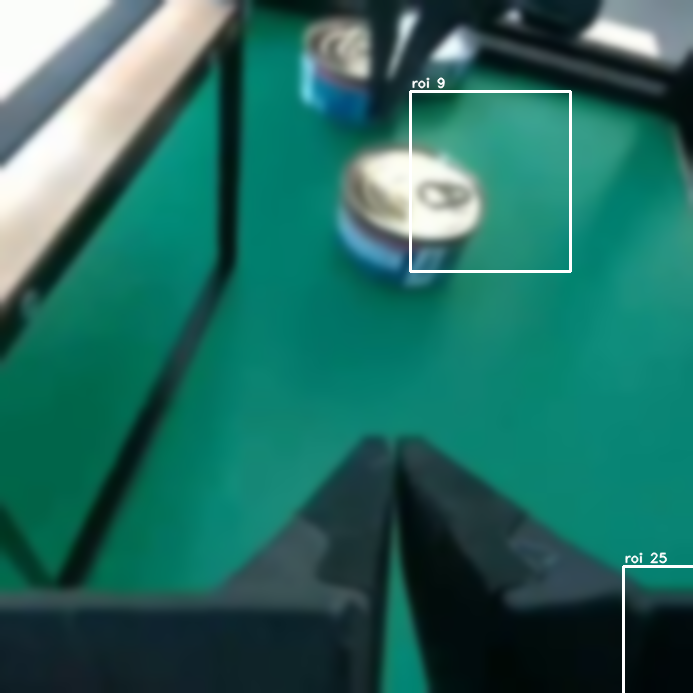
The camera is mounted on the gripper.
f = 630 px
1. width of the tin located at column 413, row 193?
about 3.2 inches
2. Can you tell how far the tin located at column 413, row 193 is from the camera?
about 14.2 inches
